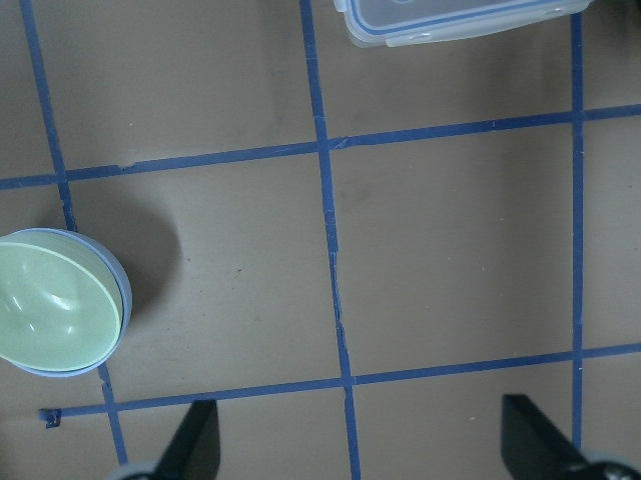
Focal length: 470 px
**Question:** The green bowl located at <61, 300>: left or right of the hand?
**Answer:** Left.

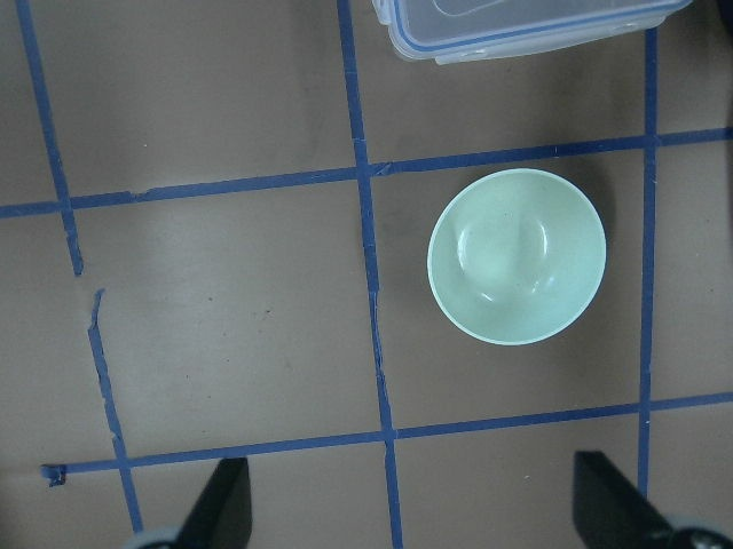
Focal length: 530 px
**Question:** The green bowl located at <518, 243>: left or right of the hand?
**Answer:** Right.

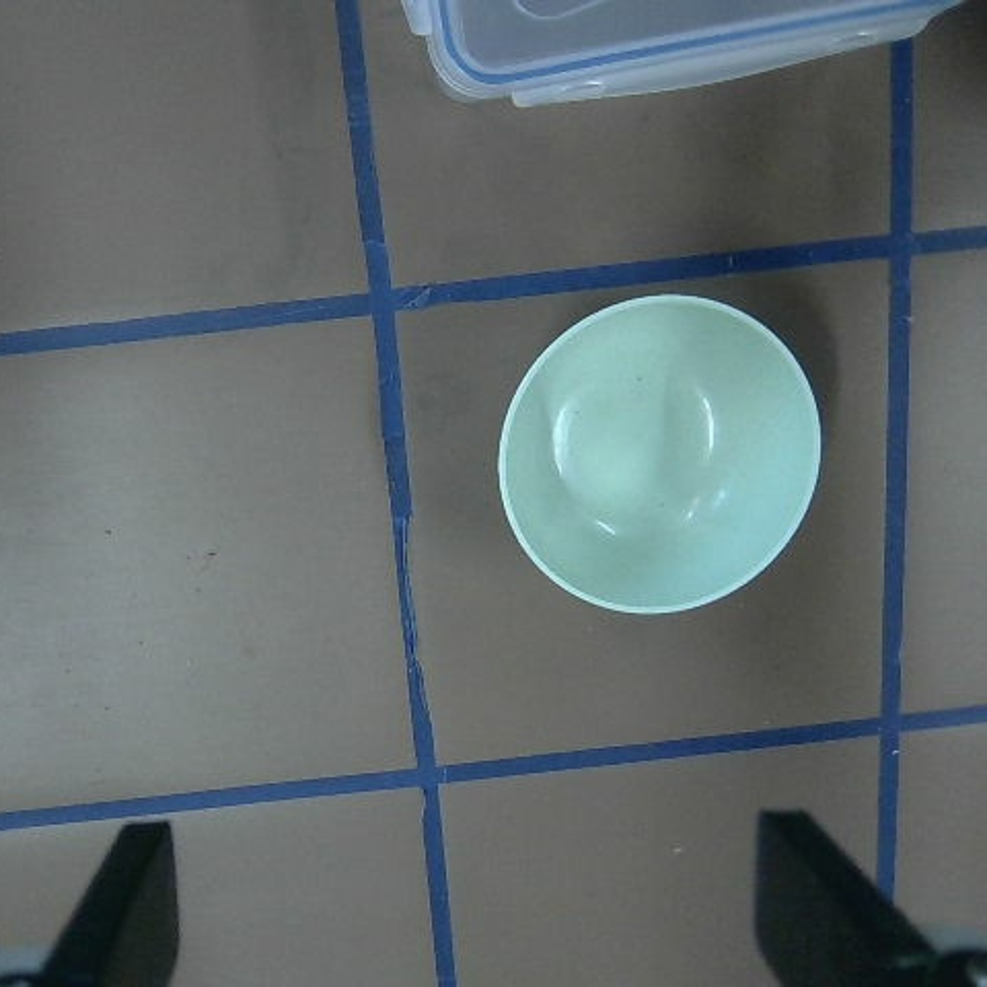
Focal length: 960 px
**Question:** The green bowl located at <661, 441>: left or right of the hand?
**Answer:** Right.

